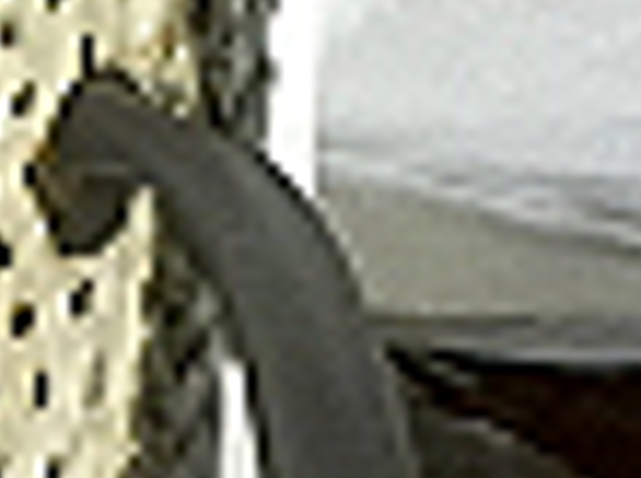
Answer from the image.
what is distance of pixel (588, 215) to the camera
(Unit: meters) About 0.368 meters from the camera.
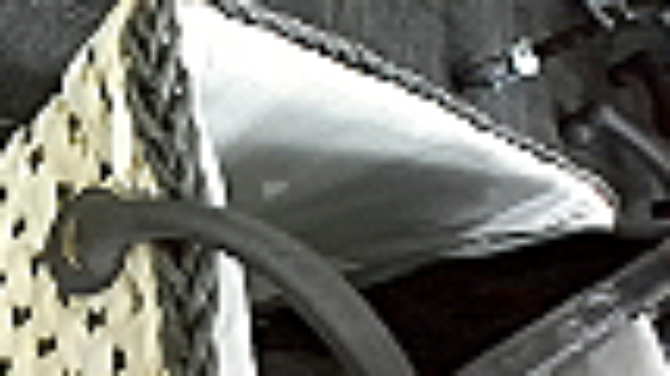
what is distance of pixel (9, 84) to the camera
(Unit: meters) About 0.352 meters from the camera.
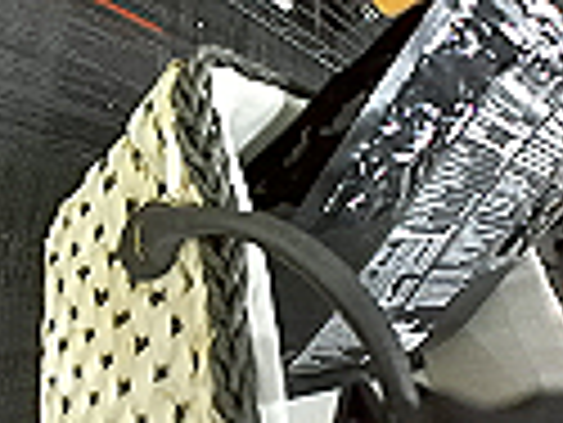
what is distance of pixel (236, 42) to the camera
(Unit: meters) About 0.747 meters from the camera.
